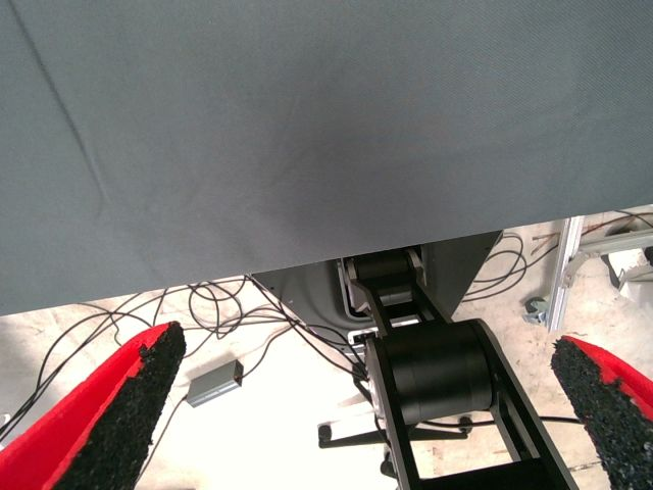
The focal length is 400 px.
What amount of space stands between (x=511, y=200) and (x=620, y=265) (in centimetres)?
131.5

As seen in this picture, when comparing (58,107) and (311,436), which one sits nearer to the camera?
(58,107)

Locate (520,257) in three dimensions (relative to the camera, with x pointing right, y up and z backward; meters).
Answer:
(0.615, -0.029, -1.295)

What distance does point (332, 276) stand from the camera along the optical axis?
926mm

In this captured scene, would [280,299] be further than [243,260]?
Yes

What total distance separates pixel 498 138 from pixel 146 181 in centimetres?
19.7

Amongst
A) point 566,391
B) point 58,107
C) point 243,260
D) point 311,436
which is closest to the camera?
point 566,391

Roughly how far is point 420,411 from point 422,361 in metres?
0.07

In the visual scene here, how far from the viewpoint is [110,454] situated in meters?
0.07

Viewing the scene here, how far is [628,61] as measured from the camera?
210 mm

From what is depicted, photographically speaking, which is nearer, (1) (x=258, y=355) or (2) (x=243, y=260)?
(2) (x=243, y=260)

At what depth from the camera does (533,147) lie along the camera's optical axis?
0.23 meters

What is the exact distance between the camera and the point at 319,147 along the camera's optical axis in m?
0.22

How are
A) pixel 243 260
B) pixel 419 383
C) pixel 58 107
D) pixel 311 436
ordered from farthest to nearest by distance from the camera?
pixel 311 436 > pixel 419 383 > pixel 243 260 > pixel 58 107

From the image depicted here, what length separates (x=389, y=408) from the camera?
46.8 cm

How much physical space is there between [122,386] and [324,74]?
172 millimetres

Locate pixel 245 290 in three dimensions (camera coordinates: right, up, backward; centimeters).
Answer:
(-28.1, -13.3, -126.9)

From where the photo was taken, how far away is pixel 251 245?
0.795 ft

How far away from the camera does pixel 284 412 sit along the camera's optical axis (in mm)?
1572

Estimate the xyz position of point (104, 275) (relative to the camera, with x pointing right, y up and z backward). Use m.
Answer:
(-0.140, -0.016, -0.241)

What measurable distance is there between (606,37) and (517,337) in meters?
1.44

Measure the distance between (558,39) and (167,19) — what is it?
0.19 meters

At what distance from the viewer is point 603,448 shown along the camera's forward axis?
7.9cm
